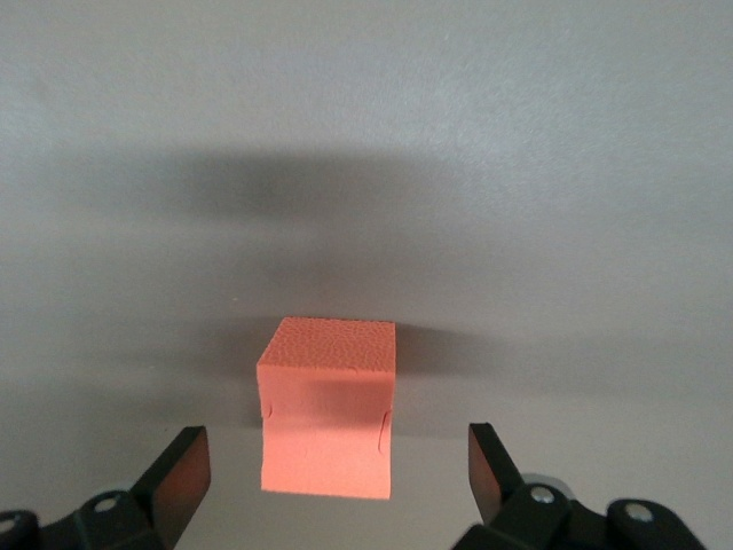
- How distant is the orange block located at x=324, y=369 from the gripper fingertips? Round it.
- It's 4 centimetres.
